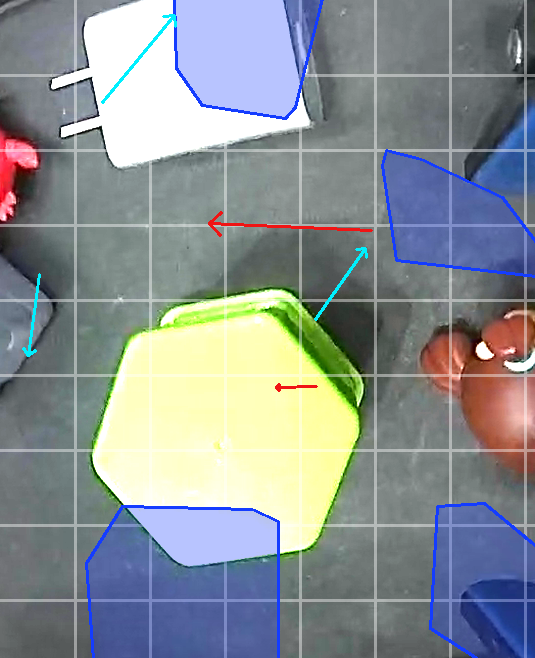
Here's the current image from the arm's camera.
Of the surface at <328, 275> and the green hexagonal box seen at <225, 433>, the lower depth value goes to the green hexagonal box seen at <225, 433>.
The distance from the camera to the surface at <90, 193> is 18.6 cm.
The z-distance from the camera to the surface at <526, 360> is 13.9 cm.
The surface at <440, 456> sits 18.0 cm from the camera.
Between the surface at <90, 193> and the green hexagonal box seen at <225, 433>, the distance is 8.0 cm.
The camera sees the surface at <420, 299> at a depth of 17.2 cm.
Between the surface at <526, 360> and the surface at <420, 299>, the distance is 3.8 cm.
